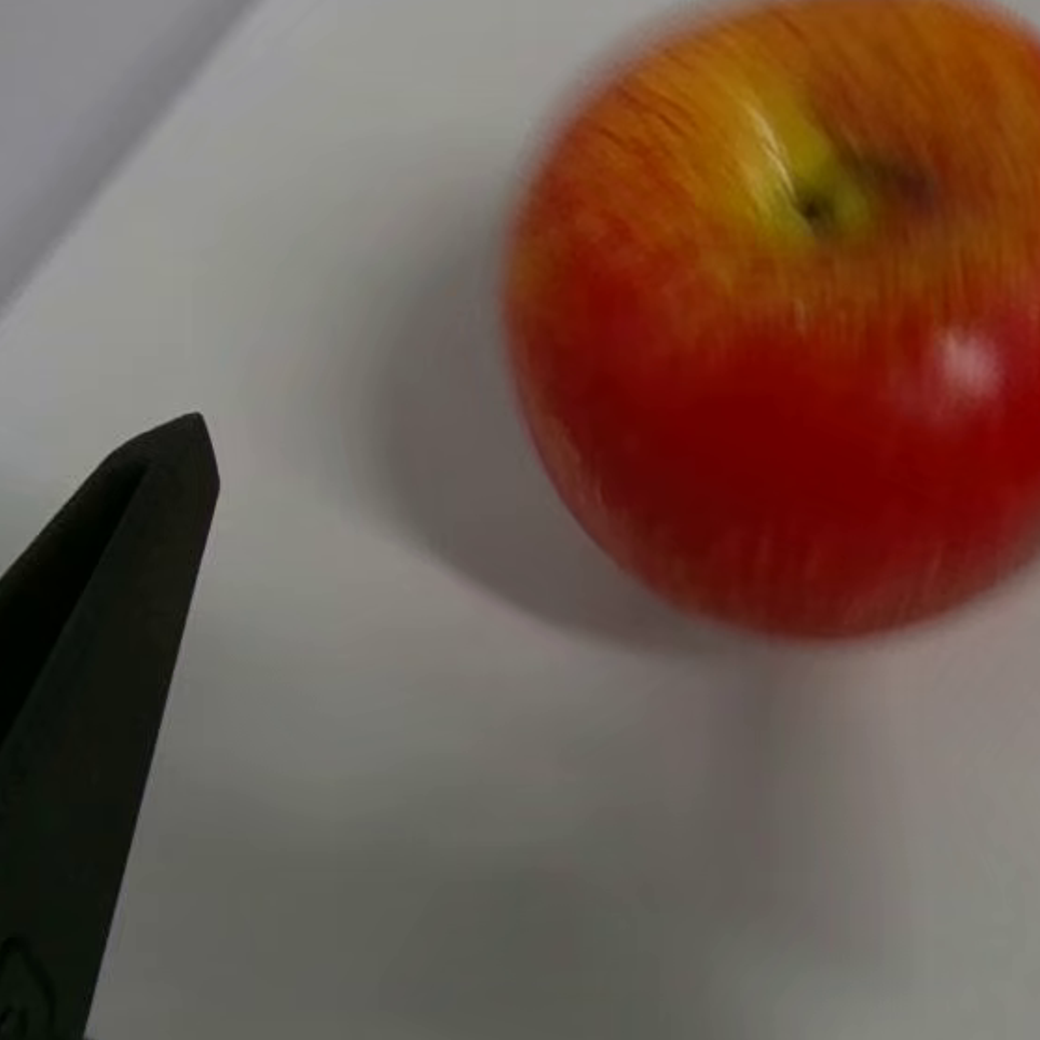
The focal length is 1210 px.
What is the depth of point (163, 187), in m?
0.248
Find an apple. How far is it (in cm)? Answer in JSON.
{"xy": [839, 304], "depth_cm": 13.4}
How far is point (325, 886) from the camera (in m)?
0.186
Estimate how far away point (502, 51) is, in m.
0.250
